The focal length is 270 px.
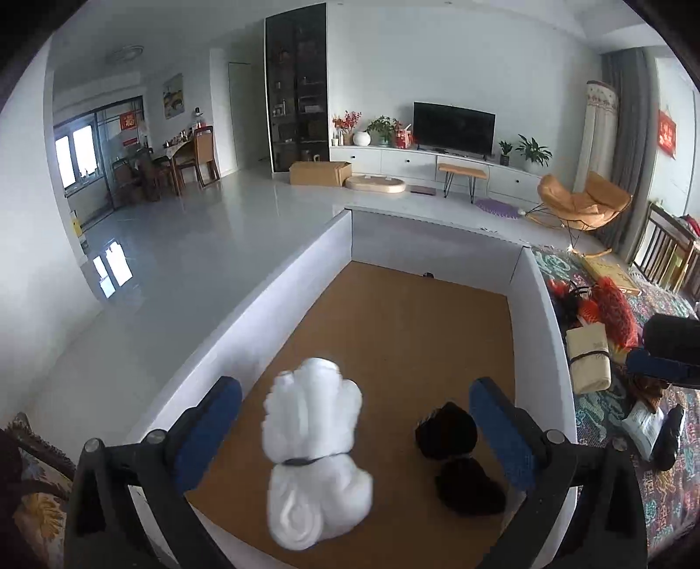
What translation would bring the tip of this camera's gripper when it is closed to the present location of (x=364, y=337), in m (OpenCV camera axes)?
(0.014, 0.011, 0.210)

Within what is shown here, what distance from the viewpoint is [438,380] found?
0.942 feet

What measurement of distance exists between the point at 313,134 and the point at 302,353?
3.10m

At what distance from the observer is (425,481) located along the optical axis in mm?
200

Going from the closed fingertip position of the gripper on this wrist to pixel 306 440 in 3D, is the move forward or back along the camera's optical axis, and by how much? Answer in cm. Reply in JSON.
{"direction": "forward", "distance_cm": 4.9}

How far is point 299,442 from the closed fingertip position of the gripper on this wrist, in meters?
0.10

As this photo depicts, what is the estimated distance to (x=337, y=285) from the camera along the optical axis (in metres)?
0.42

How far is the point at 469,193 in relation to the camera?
2.46 metres

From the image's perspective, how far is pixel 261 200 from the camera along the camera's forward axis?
256.2 cm

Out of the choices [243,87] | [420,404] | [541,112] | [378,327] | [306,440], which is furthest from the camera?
[243,87]

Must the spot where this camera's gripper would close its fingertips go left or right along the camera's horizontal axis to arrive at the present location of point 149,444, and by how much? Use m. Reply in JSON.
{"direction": "left", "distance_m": 0.060}

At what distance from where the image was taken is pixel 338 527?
14.0 cm

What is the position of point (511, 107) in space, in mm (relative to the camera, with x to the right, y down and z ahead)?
(1623, -1997, 1890)

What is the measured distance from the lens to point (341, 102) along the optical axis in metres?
2.44

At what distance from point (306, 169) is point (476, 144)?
1832 millimetres

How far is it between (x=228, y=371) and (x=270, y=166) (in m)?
4.05

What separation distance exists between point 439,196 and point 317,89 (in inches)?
71.80

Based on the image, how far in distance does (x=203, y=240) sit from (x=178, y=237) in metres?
0.38

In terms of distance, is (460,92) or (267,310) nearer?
(267,310)

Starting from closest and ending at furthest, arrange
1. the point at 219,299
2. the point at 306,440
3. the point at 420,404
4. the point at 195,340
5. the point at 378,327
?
the point at 306,440
the point at 420,404
the point at 378,327
the point at 195,340
the point at 219,299

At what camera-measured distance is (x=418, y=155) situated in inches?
95.92

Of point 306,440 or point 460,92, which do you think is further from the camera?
point 460,92

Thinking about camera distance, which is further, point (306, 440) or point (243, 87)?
point (243, 87)

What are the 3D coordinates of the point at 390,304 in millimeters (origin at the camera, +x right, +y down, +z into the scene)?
(53, 6, 388)

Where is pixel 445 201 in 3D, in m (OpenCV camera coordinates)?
(0.852, -0.920, 2.295)

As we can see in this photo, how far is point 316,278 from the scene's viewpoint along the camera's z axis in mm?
375

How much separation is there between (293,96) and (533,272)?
329.6 cm
